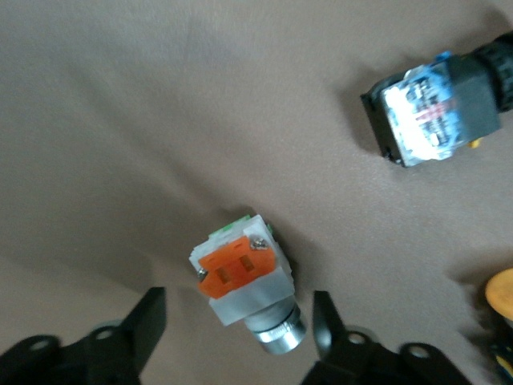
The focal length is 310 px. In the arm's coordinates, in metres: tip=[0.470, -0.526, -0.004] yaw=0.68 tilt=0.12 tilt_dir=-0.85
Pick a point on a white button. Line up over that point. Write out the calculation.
White button: at (244, 292)
Going straight down, the gripper lands at: (239, 311)
Error right in the picture: about 0.005 m
Error up in the picture: about 0.028 m
Picture right, in the arm's axes = (cos(yaw), sin(yaw)) = (cos(0.68), sin(0.68)) = (0.778, 0.629)
Picture up, in the arm's axes = (-sin(yaw), cos(yaw)) = (-0.629, 0.778)
Move = error right * picture right + error up * picture up = 0.005 * (0.778, 0.629) + 0.028 * (-0.629, 0.778) = (-0.014, 0.025) m
Target = tip + move = (0.470, -0.526) + (-0.014, 0.025) = (0.456, -0.501) m
Length of the move = sqrt((-0.014)^2 + 0.025^2) = 0.029 m
Lined up before moving (within 0.02 m)? 0.029 >= 0.02, so no
